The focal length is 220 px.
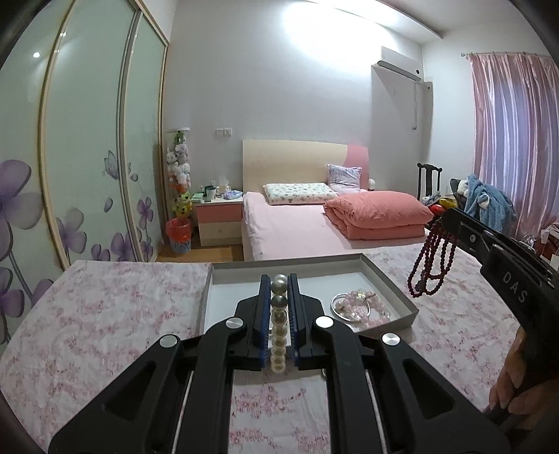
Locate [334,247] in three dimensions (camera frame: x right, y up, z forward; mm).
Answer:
(324, -117, 1221)

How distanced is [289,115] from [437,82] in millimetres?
2338

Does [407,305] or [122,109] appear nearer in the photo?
[407,305]

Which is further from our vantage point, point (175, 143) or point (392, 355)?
point (175, 143)

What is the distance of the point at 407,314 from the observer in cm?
28.9

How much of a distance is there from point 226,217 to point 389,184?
2.120 meters

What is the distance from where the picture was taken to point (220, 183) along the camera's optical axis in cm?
218.0

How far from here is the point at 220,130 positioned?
2.004 meters

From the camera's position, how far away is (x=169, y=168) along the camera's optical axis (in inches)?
72.81

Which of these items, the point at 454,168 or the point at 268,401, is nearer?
the point at 268,401

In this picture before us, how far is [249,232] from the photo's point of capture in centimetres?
148.4

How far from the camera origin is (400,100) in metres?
2.217

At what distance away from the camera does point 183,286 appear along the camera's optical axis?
0.373m

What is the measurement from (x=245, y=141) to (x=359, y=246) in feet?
4.993

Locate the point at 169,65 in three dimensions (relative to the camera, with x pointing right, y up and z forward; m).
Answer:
(-1.173, 1.729, 1.595)

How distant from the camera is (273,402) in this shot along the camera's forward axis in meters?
0.181

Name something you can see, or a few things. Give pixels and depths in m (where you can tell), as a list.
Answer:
- bed [300,230]: 1.409 m
- grey tray [395,290]: 0.333 m
- pink floral cloth [105,314]: 0.260 m
- white pearl necklace [278,325]

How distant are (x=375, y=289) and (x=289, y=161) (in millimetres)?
1982
